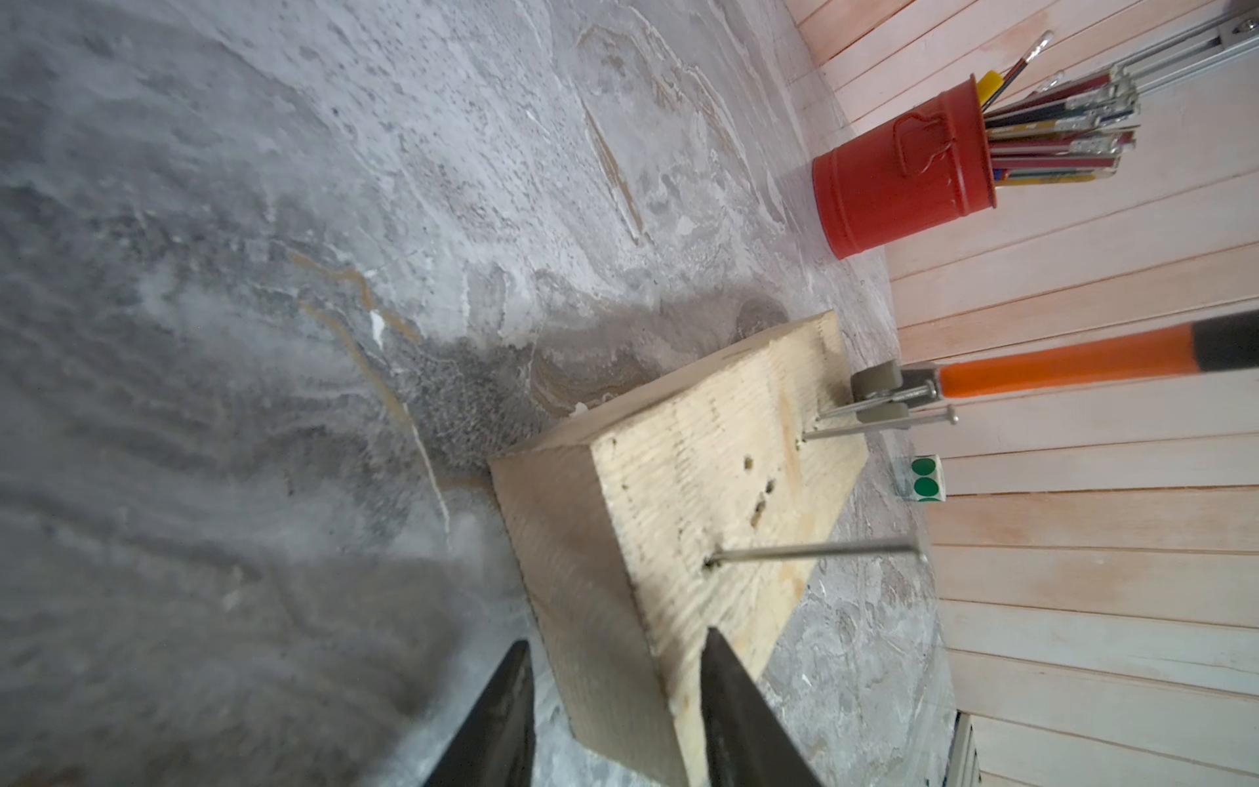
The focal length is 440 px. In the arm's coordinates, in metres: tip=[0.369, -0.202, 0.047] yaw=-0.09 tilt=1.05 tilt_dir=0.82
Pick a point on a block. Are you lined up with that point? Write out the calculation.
Block: at (684, 471)
Spot straight below the gripper: (618, 651)
Error right in the picture: about 0.015 m
Error up in the picture: about 0.036 m
Picture right, in the arm's axes = (cos(yaw), sin(yaw)) = (cos(-0.09), sin(-0.09)) = (0.996, -0.090)
Picture up, in the arm's axes = (-sin(yaw), cos(yaw)) = (0.090, 0.996)
Move = error right * picture right + error up * picture up = 0.015 * (0.996, -0.090) + 0.036 * (0.090, 0.996) = (0.018, 0.035) m
Goal = tip + move = (0.369, -0.202) + (0.018, 0.035) = (0.387, -0.167) m
Length of the move = sqrt(0.018^2 + 0.035^2) = 0.039 m
Lined up (within 0.02 m)? 0.039 >= 0.02, so no
